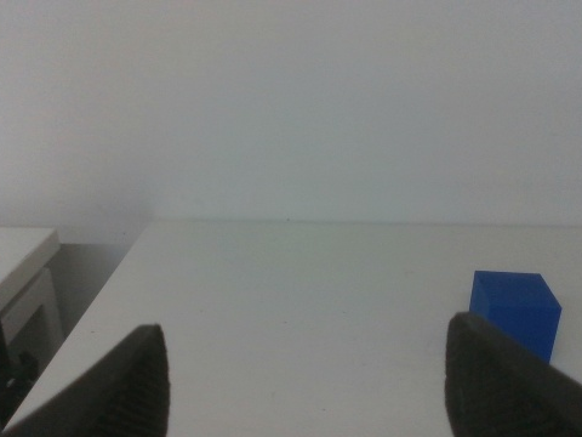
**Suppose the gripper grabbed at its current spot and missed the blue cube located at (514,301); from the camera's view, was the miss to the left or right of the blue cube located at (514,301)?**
left

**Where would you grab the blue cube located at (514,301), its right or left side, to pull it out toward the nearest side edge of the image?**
right

